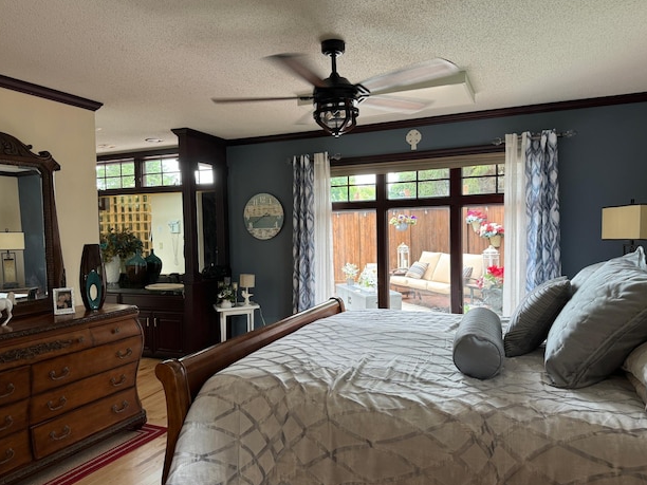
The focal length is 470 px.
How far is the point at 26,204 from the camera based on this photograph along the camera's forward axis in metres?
3.17

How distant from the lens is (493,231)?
14.8 ft

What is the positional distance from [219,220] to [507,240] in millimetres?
3097

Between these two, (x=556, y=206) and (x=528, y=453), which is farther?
(x=556, y=206)

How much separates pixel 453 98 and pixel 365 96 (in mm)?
1324

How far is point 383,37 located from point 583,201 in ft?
8.33

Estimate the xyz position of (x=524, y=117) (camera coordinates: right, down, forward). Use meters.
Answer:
(1.81, -1.12, 4.24)

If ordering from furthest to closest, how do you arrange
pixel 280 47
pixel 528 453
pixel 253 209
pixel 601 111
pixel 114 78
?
1. pixel 253 209
2. pixel 601 111
3. pixel 114 78
4. pixel 280 47
5. pixel 528 453

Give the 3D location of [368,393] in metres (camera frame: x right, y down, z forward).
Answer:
(0.17, 0.58, 1.80)

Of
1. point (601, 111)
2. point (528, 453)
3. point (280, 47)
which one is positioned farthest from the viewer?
point (601, 111)

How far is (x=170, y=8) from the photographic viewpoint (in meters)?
2.22

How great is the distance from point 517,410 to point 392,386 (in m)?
0.46

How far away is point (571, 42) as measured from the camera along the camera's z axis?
2.75 metres

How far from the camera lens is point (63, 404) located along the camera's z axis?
2766 millimetres

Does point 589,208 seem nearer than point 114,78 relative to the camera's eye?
No

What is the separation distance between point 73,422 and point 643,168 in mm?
4605

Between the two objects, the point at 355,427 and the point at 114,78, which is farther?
the point at 114,78

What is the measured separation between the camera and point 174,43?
2623mm

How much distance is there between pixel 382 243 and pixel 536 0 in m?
2.95

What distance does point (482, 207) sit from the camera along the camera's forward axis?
456 centimetres

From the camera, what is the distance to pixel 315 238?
499 centimetres

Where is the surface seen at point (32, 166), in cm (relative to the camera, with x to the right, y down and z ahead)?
(-200, -52, 321)

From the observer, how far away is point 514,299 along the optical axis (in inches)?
165
